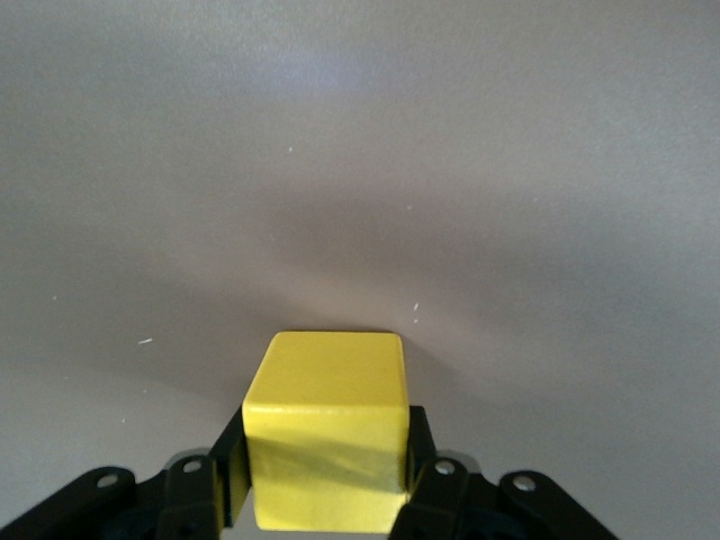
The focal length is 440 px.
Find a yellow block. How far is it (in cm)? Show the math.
Location: (326, 407)
Opposite edges: (246, 429), (408, 433)
Size in pixels = √((408 - 246)² + (433 - 429)²) = 162 px
Physical size ≈ 4.8 cm
Depth = focal length · physical size / size in pixels = 440 · 4.8 / 162 = 13.0 cm
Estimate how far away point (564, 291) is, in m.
0.158
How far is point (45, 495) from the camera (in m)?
0.207
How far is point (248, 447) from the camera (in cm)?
13.5
